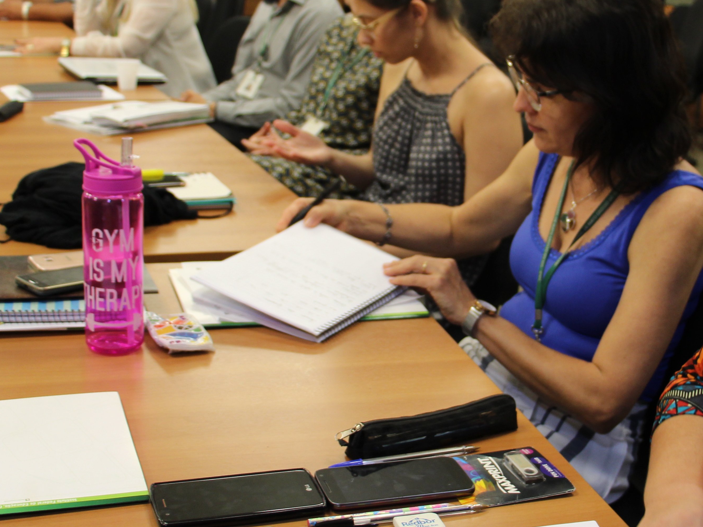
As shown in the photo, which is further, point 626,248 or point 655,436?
point 626,248

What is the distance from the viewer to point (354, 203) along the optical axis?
2.12 metres

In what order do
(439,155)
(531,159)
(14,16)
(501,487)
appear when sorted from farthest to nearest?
(14,16) > (439,155) > (531,159) > (501,487)

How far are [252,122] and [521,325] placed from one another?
2.26m

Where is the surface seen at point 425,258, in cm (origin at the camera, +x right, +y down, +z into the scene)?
(13, -1, 174)

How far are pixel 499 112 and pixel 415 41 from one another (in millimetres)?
327

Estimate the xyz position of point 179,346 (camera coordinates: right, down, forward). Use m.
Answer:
(-0.25, 0.12, 1.46)

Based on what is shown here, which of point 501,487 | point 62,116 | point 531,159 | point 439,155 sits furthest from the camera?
point 62,116

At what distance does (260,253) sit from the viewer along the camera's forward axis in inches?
71.1

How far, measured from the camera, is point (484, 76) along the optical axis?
7.92 ft

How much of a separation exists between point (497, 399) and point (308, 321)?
40 cm

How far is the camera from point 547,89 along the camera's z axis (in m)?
1.64

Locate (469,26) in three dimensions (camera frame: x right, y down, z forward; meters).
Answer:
(0.78, -1.57, 6.41)

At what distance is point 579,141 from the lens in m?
1.66

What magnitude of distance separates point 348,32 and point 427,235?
123 cm

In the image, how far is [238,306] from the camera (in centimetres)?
162

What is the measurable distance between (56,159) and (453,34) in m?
1.06

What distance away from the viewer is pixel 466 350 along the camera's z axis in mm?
1904

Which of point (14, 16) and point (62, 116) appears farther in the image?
point (14, 16)

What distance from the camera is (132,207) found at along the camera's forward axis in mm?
1421

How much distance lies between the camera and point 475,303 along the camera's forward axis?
67.0 inches

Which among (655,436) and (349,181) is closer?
(655,436)

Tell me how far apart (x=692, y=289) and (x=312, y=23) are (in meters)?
2.59
